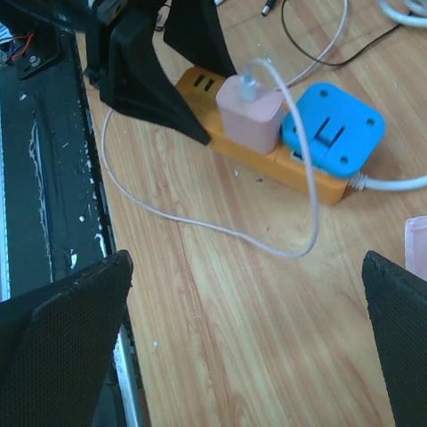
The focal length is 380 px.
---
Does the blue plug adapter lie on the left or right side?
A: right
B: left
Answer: A
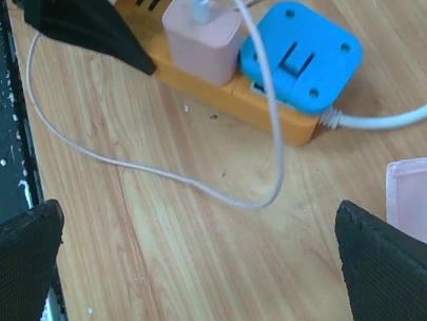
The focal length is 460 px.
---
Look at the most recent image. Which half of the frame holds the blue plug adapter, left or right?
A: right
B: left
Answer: A
